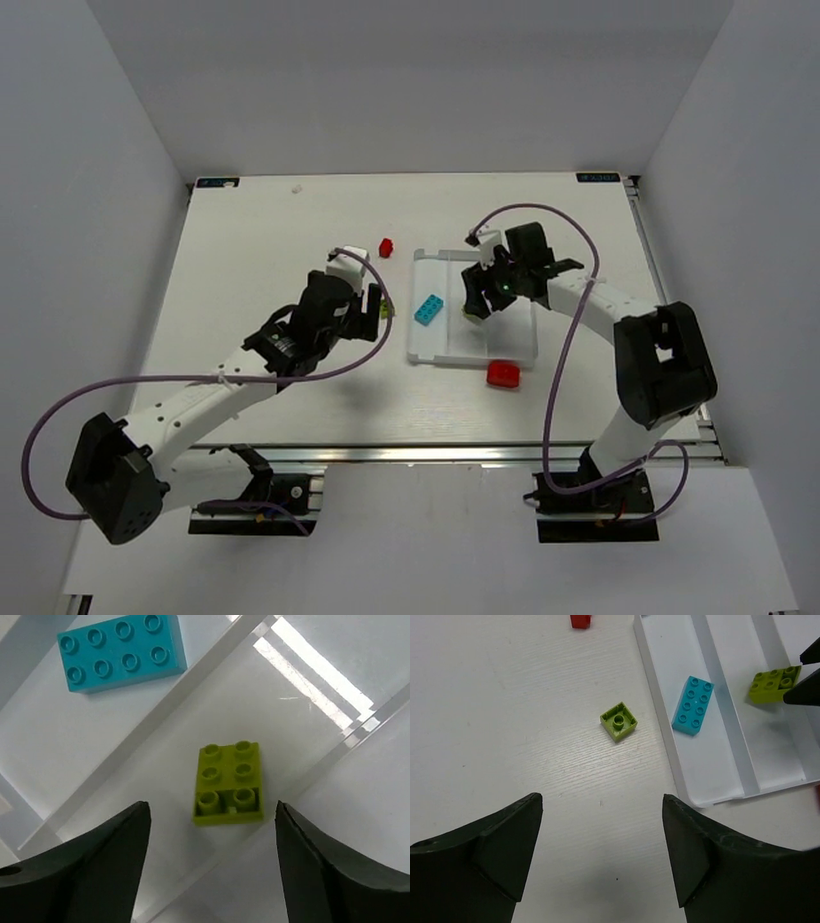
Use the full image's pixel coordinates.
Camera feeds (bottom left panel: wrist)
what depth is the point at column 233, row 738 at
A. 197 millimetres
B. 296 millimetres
A
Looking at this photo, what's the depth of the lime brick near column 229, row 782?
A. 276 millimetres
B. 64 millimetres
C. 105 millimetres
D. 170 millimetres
D
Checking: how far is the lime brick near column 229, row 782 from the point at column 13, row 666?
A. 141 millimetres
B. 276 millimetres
A
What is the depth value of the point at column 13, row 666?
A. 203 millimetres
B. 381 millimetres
A
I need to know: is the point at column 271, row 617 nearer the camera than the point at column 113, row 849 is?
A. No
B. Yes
A
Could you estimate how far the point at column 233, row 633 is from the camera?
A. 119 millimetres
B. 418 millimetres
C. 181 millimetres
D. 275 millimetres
C
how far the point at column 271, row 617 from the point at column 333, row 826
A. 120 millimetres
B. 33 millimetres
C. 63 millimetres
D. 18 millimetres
A
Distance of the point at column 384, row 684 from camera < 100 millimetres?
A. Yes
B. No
B
